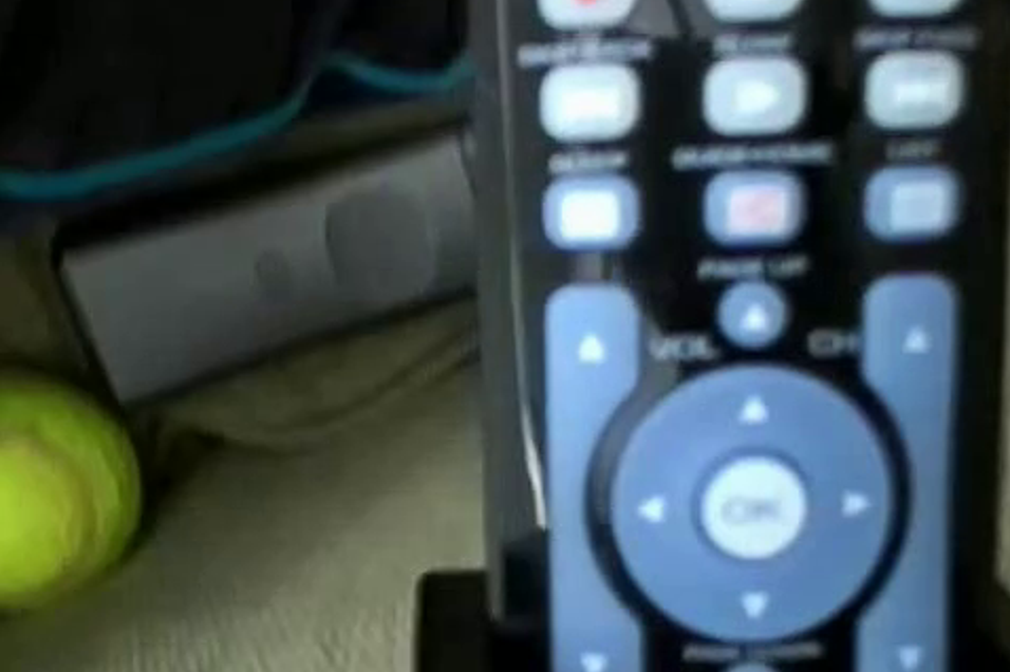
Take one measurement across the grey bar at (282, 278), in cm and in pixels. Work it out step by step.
Real size ≈ 4.5 cm
Opposite edges: (255, 189), (302, 343)
Size in the image = √((302 − 255)² + (343 − 189)²) = 161 px
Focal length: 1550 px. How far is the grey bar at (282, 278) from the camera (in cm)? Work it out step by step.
Depth = focal length × real size / size in the image = 1550 × 4.5 / 161 = 43.3 cm
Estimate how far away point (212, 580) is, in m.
0.362
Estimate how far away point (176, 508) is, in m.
0.450
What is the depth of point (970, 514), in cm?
14.3
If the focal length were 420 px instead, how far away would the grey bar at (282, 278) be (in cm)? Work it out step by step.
Depth = focal length × real size / size in the image = 420 × 4.5 / 161 = 11.7 cm
